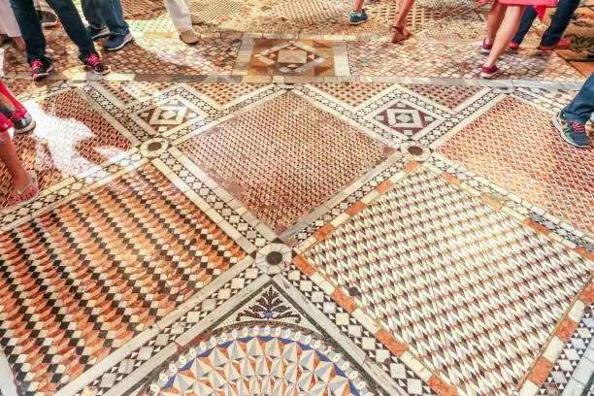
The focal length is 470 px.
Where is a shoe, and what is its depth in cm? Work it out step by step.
Location: (572, 131)
Edges: (553, 116), (589, 146)
Apparent span = √((589 − 553)² + (146 − 116)²) = 47 px
True span ≈ 28.3 cm
Distance from the camera = focal length × true span ÷ apparent span = 470 × 28.3 ÷ 47 = 283.0 cm
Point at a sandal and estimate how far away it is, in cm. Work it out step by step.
Location: (21, 192)
Edges: (16, 206), (36, 174)
Apparent span = √((36 − 16)² + (206 − 174)²) = 38 px
True span ≈ 20.0 cm
Distance from the camera = focal length × true span ÷ apparent span = 470 × 20.0 ÷ 38 = 247.4 cm
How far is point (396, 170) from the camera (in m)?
2.68
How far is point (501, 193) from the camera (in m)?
2.56
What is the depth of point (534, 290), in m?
2.15
